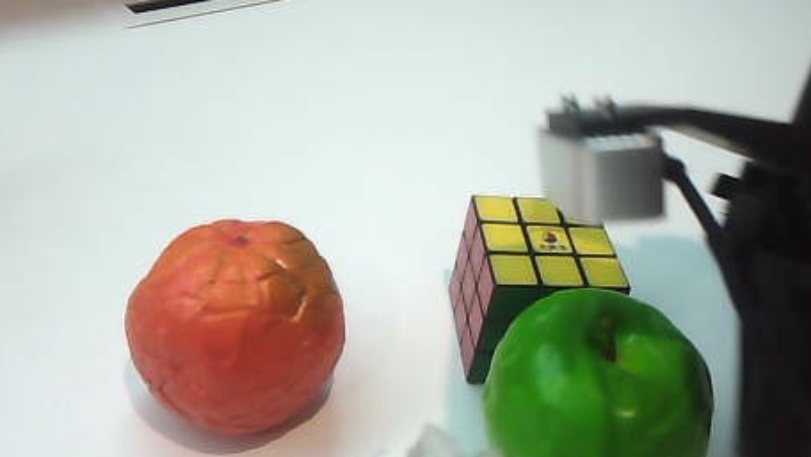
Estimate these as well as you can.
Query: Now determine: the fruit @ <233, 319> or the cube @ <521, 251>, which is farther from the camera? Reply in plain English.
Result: Measured from the camera, the farther of the fruit @ <233, 319> and the cube @ <521, 251> is the cube.
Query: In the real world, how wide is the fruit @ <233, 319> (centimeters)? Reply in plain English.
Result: A gripper closing on the fruit @ <233, 319> needs an opening of about 7.3 cm.
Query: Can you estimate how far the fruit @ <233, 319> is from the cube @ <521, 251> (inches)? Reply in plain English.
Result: A straight line from the cube @ <521, 251> to the fruit @ <233, 319> would be 4.6 in long.
